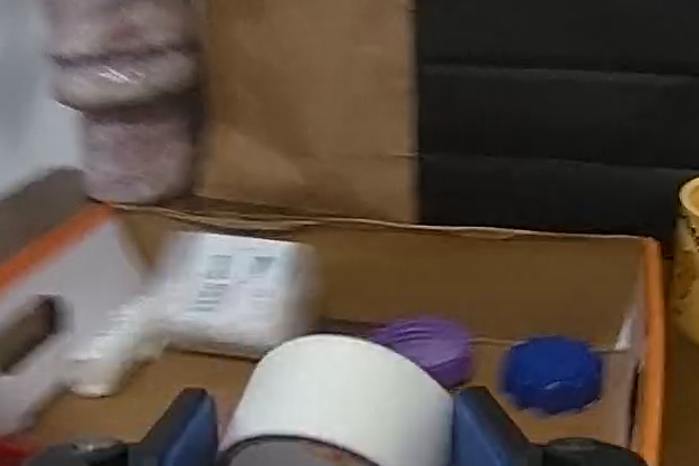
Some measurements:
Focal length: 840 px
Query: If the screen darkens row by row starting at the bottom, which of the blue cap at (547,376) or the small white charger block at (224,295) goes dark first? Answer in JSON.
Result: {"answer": "the blue cap"}
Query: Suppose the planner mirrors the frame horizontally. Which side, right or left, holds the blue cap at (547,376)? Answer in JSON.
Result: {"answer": "left"}
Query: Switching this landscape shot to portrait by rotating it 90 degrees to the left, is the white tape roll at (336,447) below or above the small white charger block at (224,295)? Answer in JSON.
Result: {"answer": "above"}
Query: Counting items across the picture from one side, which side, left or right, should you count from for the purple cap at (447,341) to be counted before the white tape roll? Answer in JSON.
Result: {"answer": "right"}
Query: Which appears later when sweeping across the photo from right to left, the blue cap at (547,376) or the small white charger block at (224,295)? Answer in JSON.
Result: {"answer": "the small white charger block"}
